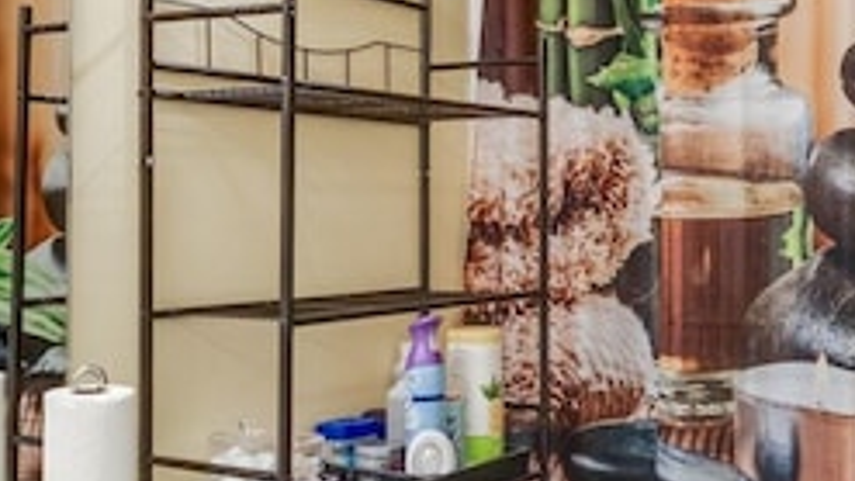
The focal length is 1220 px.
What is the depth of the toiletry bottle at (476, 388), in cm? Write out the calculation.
Opposite edges: (471, 325), (482, 465)
Physical size ≈ 20.7 cm
Size in pixels = √((482 − 471)² + (465 − 325)²) = 140 px
Distance from the camera = focal length × physical size / size in pixels = 1220 × 20.7 / 140 = 180.4 cm
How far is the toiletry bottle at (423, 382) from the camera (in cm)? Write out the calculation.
Opposite edges: (427, 313), (411, 469)
Physical size ≈ 22.7 cm
Size in pixels = √((427 − 411)² + (469 − 313)²) = 157 px
Distance from the camera = focal length × physical size / size in pixels = 1220 × 22.7 / 157 = 176.4 cm
